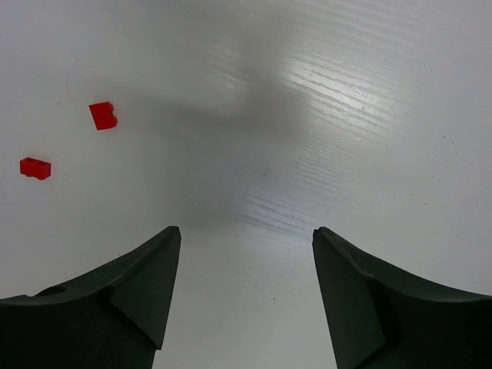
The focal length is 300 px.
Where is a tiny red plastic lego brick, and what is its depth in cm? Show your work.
Location: (103, 111)
Endpoints: (100, 103), (107, 128)
Span in the image = sqrt((107 - 100)^2 + (128 - 103)^2) = 26 px
Physical span ≈ 1.6 cm
Depth = focal length * physical span / span in the image = 300 * 1.6 / 26 = 18.5 cm
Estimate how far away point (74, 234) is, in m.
0.224
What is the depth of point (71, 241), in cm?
22.6
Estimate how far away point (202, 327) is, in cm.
25.5
